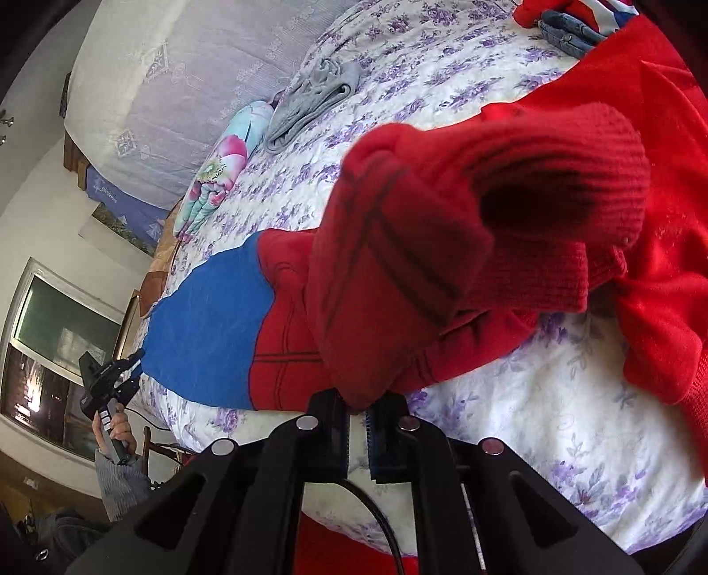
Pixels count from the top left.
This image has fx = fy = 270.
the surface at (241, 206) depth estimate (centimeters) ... 49.9
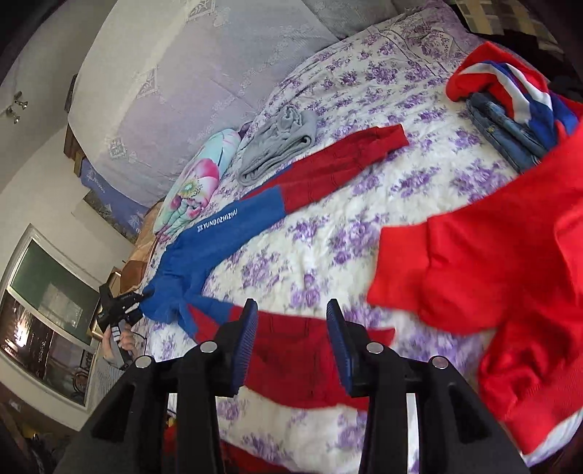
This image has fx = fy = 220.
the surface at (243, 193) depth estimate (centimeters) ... 57.1
